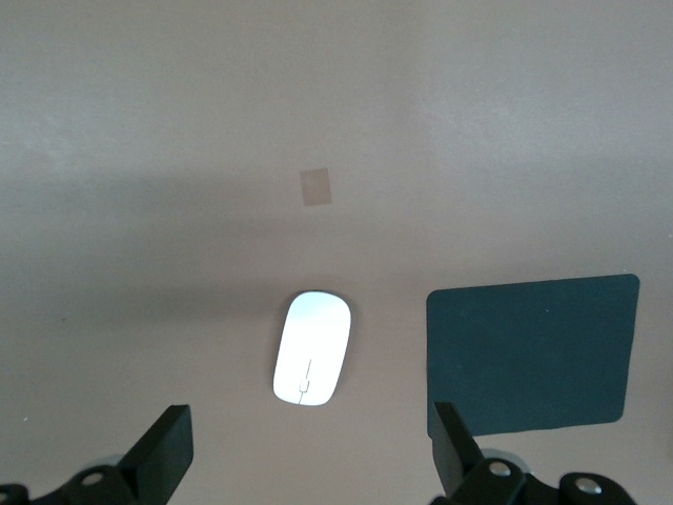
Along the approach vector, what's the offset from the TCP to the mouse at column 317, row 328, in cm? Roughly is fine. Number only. 20
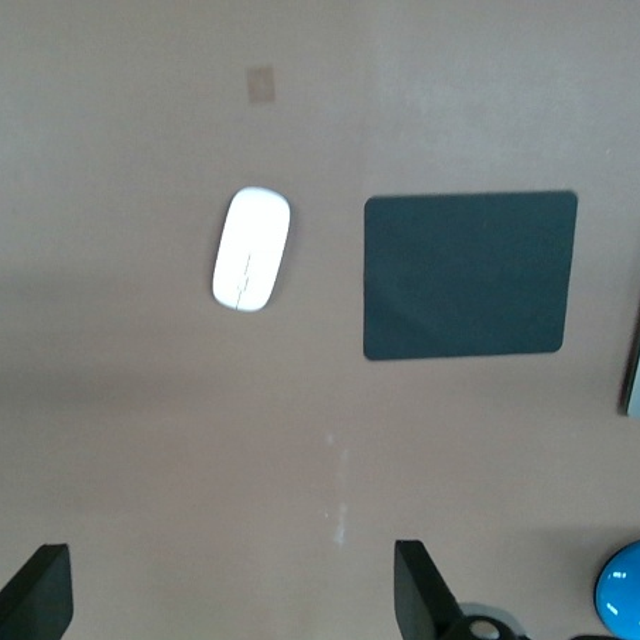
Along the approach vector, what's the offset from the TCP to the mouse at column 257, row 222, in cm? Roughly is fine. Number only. 36
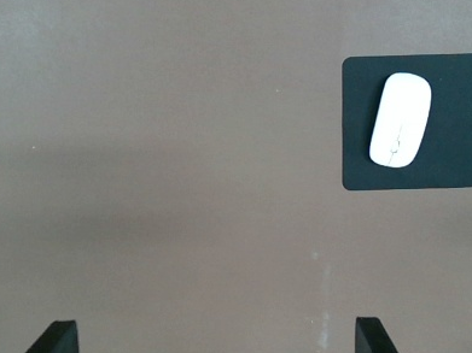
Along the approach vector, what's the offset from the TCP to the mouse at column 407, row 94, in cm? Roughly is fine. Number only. 39
